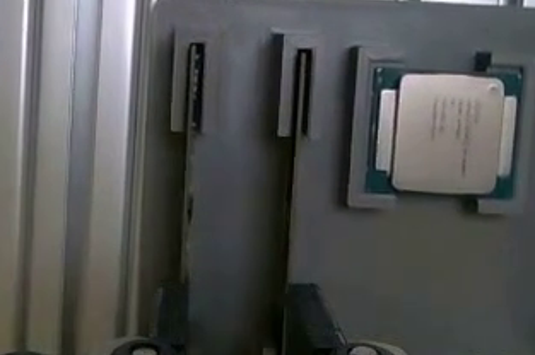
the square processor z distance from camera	23.5 centimetres
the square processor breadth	5.0 centimetres
